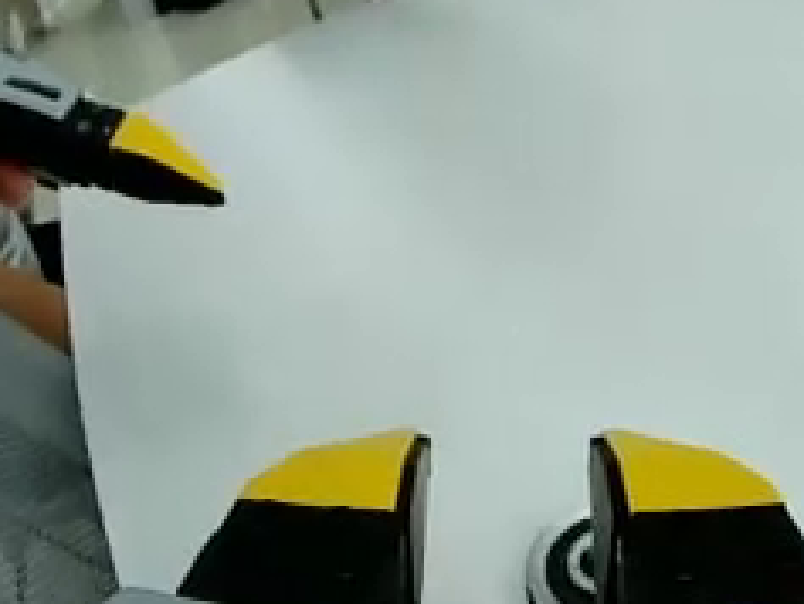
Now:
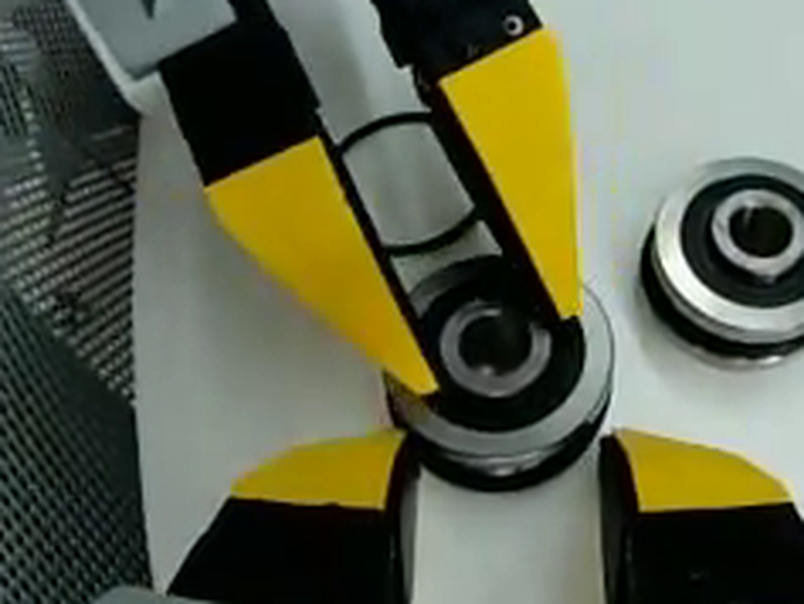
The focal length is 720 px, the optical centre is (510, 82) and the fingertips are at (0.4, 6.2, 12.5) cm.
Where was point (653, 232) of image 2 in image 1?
[528, 575]
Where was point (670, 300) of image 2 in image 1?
out of view
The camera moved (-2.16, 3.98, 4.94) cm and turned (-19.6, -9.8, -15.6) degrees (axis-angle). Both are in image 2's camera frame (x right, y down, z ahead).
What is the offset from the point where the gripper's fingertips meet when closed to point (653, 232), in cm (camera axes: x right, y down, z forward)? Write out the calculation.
Same point in image 1: (528, 575)
Lens distortion: too large to triangulate
Depth: about 14.4 cm
Right of the camera = (x - centre x) * depth / focal length = (653 - 510) * 14.4 / 720 = 2.9 cm
Down from the camera = (y - centre y) * depth / focal length = (232 - 82) * 14.4 / 720 = 3.0 cm
From the fingertips = (right, down, depth) - fingertips = (2.9, 3.0, 14.4) - (0.4, 6.2, 12.5) = (2.5, -3.2, 1.9) cm
Would closing now pinch that exact spot? no
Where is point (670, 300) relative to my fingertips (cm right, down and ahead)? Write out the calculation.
Same point in image 1: out of view, so can't triangulate
Depth: about 13.2 cm
Right of the camera: about 3.1 cm
Down from the camera: about 4.2 cm
From the fingertips = (right, down, depth) - fingertips = (3.1, 4.2, 13.2) - (0.4, 6.2, 12.5) = (2.7, -2.0, 0.7) cm
Would closing now pinch that exact spot? no
